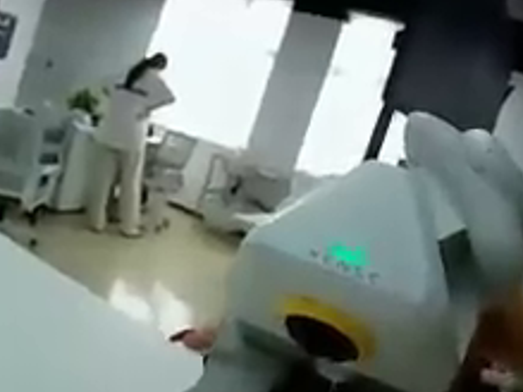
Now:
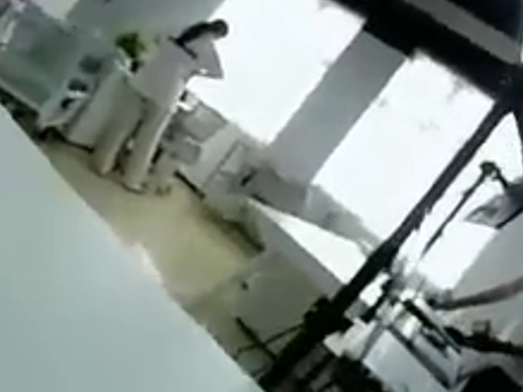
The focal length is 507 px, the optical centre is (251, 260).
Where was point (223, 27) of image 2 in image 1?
[161, 59]
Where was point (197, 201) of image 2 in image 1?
[197, 224]
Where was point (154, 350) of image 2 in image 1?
[162, 388]
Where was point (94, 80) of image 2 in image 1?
[62, 148]
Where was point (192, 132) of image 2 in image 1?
[169, 162]
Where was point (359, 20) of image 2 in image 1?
[287, 2]
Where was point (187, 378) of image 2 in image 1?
out of view
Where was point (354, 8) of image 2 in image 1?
out of view
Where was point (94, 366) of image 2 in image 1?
out of view
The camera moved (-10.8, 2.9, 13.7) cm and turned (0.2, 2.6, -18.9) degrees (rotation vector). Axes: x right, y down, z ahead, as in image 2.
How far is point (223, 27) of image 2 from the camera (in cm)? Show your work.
Match in image 1: (161, 59)
Lens distortion: too large to triangulate
Depth by eye: about 359.0 cm
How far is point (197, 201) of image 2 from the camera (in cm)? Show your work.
Match in image 1: (197, 224)
Lens distortion: small
Corrected for the turn = (197, 224) rotated by (-0.2, -2.6, 18.9) degrees = (188, 206)
Disparity in x = 188 - 197 = -9 px, too small to triangulate
Depth by eye: about 526.2 cm
